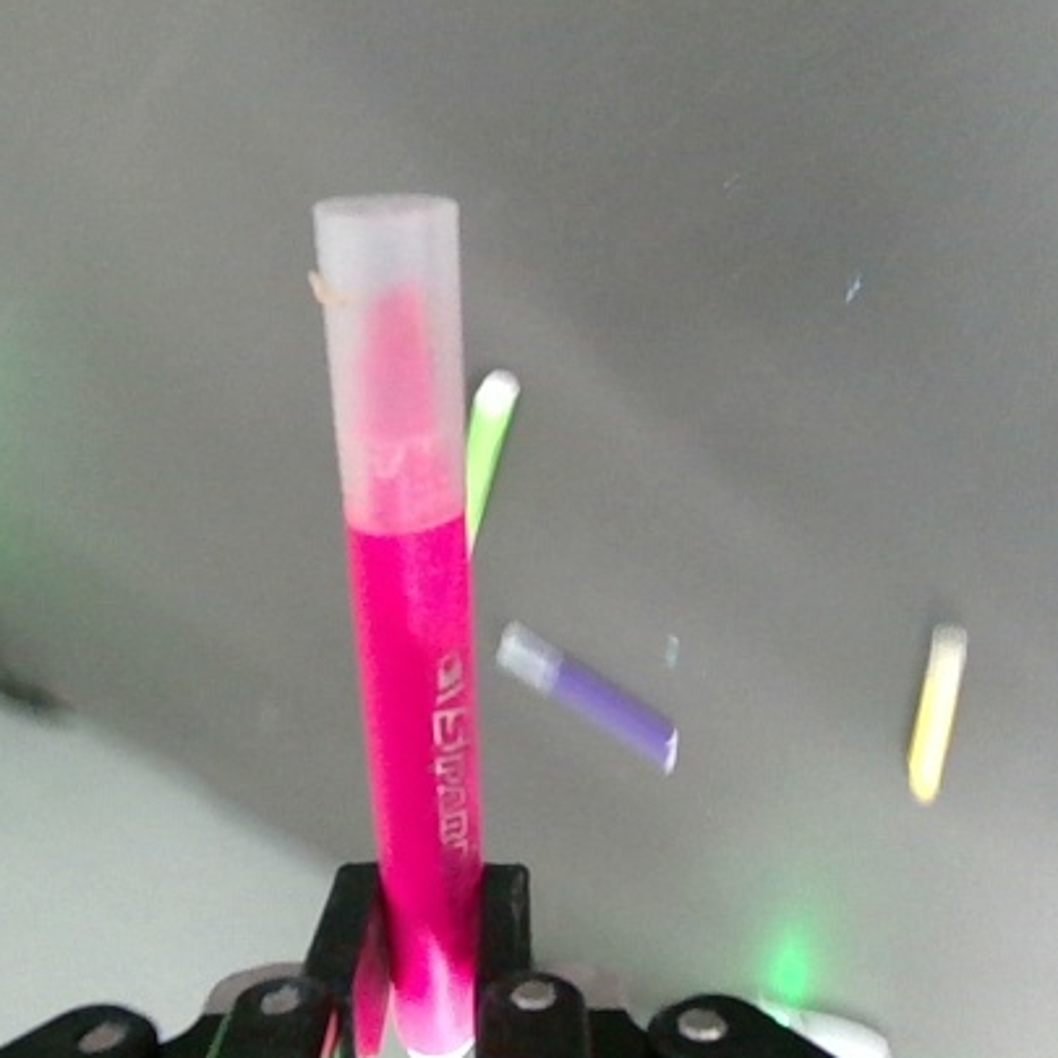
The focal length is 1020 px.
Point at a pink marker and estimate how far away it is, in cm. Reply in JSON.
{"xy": [390, 288], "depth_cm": 10.3}
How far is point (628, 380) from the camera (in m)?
0.406
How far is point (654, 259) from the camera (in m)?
0.359
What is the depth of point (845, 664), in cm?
51.6
